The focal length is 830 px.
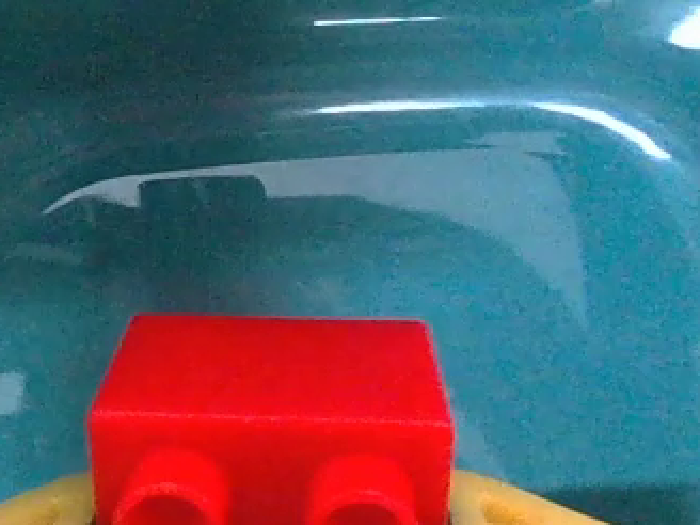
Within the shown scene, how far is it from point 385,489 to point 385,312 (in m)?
0.071

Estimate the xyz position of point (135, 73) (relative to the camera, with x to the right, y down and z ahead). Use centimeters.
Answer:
(-3.1, -2.7, 11.6)

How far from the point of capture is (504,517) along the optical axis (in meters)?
0.083

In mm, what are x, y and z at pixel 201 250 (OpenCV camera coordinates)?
(-24, -2, 131)

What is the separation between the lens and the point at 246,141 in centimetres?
12.9

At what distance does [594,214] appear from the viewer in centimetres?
14.3

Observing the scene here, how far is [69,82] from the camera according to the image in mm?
113

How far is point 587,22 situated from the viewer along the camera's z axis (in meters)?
0.117

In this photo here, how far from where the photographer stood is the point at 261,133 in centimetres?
12.9

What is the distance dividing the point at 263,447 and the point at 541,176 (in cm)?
8.5

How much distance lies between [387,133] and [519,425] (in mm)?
53

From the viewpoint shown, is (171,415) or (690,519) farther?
(690,519)

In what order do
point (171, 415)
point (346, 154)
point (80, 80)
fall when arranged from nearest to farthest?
1. point (171, 415)
2. point (80, 80)
3. point (346, 154)

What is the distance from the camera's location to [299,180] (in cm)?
13.3

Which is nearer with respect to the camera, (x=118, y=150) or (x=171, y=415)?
(x=171, y=415)

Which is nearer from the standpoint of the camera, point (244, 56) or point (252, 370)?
point (252, 370)

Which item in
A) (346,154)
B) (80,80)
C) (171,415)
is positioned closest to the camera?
(171,415)

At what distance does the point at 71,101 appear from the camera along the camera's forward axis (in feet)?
0.386

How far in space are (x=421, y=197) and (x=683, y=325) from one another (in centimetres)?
5.0

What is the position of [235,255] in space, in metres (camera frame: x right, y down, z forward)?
(-0.018, -0.001, 0.132)

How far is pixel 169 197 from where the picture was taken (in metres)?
0.129
